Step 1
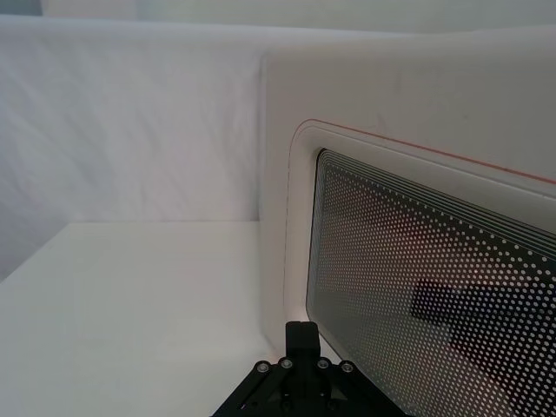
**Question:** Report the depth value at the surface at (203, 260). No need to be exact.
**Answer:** I'd estimate 0.46 m.

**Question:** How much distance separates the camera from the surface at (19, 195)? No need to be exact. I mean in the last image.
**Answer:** 0.52 m, roughly.

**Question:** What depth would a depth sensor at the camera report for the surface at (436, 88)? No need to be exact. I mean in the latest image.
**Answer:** The depth is 0.12 m.

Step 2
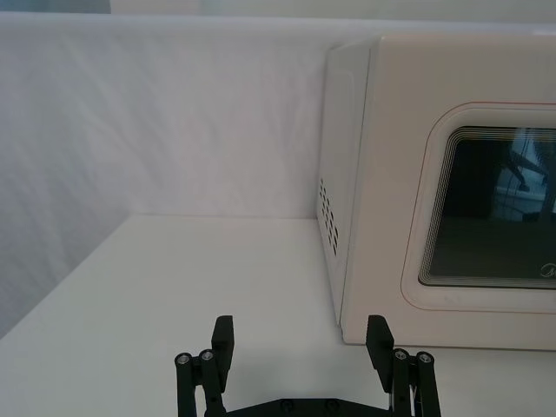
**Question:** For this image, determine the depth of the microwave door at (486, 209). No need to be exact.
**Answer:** Close to 0.25 m.

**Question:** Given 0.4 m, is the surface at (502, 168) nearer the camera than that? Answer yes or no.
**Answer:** yes

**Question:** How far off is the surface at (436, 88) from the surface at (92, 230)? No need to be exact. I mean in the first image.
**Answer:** They're about 0.54 m apart.

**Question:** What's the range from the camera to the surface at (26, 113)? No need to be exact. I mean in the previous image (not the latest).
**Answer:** Maybe 0.47 m.

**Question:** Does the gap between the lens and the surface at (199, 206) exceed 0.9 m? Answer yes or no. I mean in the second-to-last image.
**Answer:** no

